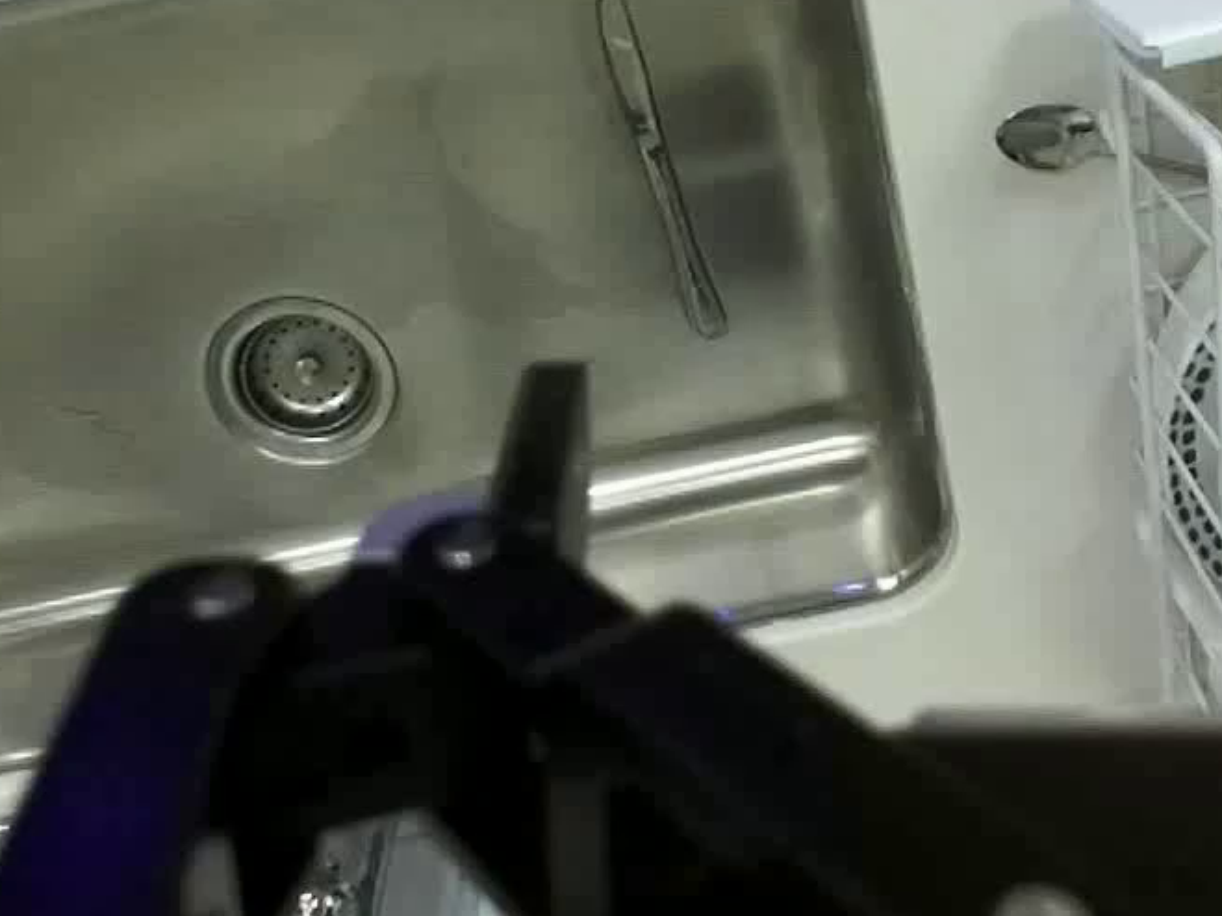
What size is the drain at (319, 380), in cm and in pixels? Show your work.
Actual span ≈ 11.2 cm
Endpoints: (210, 380), (394, 380)
Span in pixels = 394 - 210 = 184 px
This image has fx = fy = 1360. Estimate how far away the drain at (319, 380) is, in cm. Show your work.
Distance from the camera = focal length × actual span / span in pixels = 1360 × 11.2 / 184 = 82.8 cm
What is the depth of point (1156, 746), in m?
0.094
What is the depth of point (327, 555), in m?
0.873
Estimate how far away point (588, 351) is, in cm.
83.8
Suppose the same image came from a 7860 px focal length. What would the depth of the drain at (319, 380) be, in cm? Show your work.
Distance from the camera = focal length × actual span / span in pixels = 7860 × 11.2 / 184 = 478.4 cm
